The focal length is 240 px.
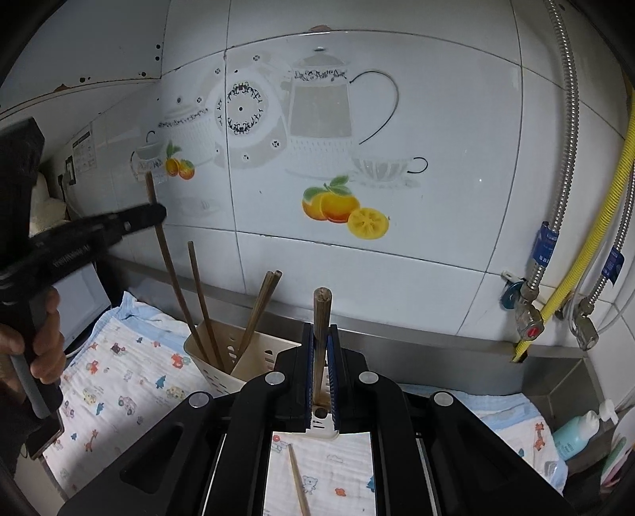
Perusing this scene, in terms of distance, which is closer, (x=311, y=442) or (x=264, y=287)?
(x=264, y=287)

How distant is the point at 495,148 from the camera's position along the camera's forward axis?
0.173 metres

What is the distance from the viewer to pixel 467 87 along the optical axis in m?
0.151

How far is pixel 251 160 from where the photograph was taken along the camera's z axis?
261mm

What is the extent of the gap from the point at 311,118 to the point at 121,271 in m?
0.553

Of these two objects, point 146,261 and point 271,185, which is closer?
point 271,185

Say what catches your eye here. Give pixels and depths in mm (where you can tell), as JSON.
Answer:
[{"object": "tiled wall", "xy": [357, 159], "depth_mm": 230}, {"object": "teal bottle", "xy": [576, 433]}, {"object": "printed cloth", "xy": [119, 381]}, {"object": "holder", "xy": [222, 371]}, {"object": "yellow gas hose", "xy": [595, 238]}]

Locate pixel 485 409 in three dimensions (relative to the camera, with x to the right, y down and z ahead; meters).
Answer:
(0.287, 0.238, 0.291)

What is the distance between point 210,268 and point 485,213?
15.64 inches

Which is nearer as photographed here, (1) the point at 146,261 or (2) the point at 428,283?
(2) the point at 428,283

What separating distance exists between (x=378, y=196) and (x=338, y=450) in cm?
33.0

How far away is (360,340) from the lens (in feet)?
1.075

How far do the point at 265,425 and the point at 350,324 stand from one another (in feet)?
0.936

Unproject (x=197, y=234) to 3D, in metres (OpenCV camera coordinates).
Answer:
(-0.187, -0.056, 0.349)

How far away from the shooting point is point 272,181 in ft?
0.884

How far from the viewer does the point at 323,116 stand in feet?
0.702

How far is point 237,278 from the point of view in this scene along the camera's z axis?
37.1cm

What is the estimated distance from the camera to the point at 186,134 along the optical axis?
262 millimetres
